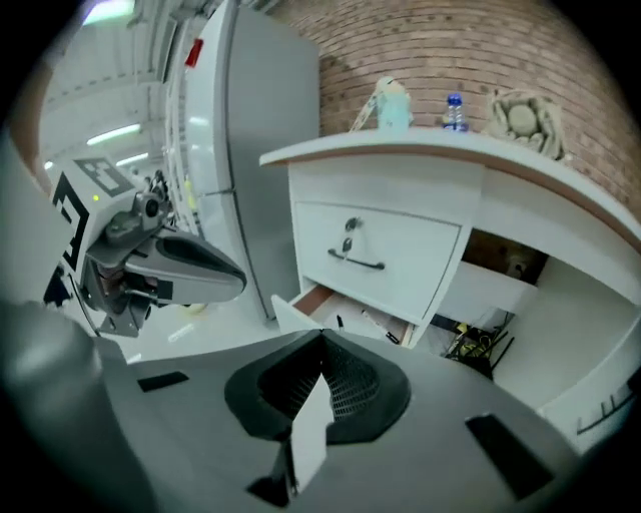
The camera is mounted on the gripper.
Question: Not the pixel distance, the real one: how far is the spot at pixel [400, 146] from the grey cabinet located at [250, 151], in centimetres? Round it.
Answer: 52 centimetres.

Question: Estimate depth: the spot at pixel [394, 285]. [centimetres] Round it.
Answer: 25 centimetres.

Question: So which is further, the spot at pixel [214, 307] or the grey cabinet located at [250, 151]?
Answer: The spot at pixel [214, 307].

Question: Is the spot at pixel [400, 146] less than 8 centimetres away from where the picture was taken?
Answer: No.

